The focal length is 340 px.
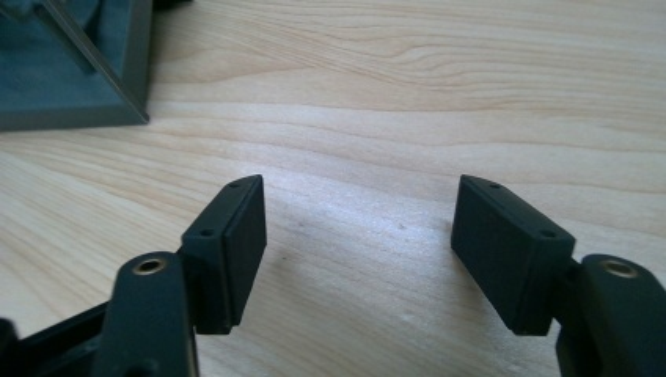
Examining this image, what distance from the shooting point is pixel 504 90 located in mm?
134

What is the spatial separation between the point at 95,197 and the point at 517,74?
0.574ft

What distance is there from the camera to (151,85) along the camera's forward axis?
0.16 meters

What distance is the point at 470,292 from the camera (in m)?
0.10

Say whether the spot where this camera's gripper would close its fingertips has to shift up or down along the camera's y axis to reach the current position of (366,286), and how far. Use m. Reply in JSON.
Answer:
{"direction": "down", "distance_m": 0.023}

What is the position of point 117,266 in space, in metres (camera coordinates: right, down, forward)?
(-0.075, 0.027, 0.117)

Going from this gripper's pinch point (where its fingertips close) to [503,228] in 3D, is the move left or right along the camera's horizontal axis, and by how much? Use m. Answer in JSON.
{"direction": "right", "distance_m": 0.028}

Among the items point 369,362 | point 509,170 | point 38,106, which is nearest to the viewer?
point 369,362

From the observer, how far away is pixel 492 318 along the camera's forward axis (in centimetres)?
9.6

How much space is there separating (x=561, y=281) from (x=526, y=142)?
0.236 feet

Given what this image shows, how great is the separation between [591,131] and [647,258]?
0.153ft

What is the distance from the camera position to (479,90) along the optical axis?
0.14 meters

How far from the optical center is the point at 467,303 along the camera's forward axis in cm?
9.8

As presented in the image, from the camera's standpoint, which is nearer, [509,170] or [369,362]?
[369,362]

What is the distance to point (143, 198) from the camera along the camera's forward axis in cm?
12.9

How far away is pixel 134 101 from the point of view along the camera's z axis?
0.463ft

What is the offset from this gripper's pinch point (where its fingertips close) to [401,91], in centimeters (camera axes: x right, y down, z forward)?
(1.9, -4.6, 2.7)

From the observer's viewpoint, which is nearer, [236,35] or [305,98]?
[305,98]

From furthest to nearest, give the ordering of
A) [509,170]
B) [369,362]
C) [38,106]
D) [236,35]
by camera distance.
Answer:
[236,35] → [38,106] → [509,170] → [369,362]

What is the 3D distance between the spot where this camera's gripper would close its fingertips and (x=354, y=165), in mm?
20

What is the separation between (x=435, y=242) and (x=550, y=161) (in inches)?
2.01

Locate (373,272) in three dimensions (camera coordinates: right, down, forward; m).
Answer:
(0.013, 0.026, 0.106)

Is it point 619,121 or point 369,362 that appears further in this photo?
point 619,121

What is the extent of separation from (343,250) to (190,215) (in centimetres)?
5.7

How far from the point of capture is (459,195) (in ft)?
0.29

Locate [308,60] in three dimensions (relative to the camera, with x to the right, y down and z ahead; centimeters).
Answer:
(-1.1, -5.8, 15.5)

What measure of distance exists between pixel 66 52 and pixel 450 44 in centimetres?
15.7
